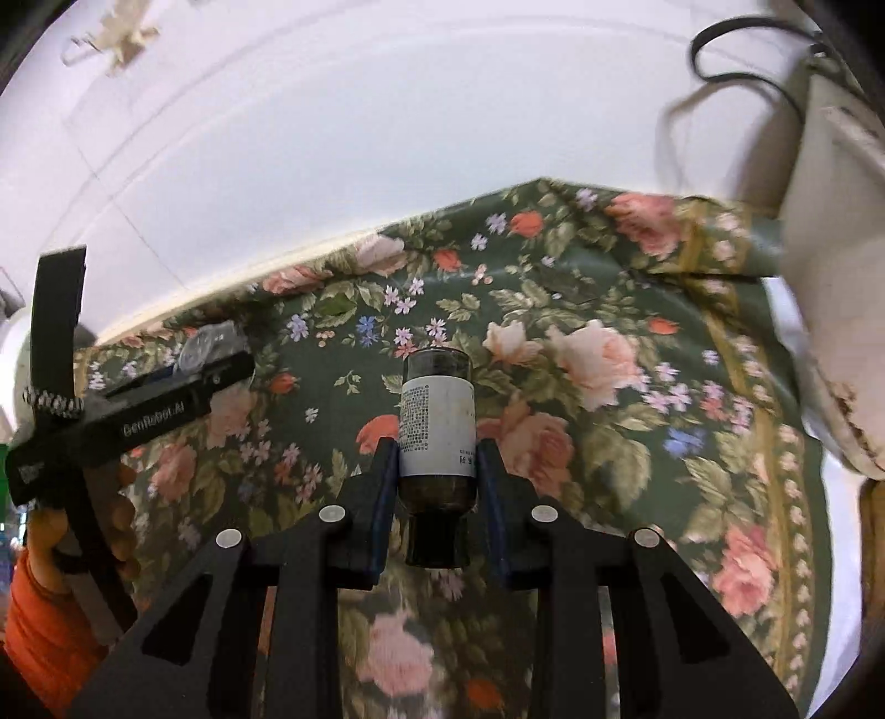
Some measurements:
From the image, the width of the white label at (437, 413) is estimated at 26 millimeters.
